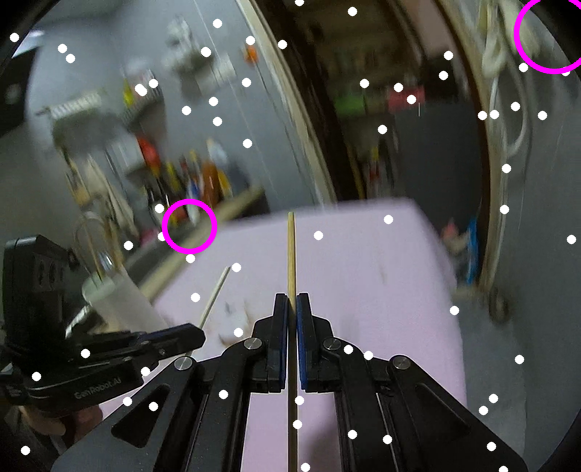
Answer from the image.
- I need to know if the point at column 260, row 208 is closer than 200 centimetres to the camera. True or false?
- true
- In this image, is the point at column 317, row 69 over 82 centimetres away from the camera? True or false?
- true
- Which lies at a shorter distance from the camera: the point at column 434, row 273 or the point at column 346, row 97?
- the point at column 434, row 273
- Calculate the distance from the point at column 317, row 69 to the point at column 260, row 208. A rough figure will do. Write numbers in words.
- one hundred forty-two centimetres
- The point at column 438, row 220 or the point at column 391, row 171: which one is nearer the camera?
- the point at column 438, row 220
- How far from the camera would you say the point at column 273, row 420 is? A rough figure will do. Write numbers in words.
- fourteen centimetres
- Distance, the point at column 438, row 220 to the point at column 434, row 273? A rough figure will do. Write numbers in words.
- one hundred seven centimetres
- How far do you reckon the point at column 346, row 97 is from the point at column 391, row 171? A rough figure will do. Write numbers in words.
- seventy-five centimetres
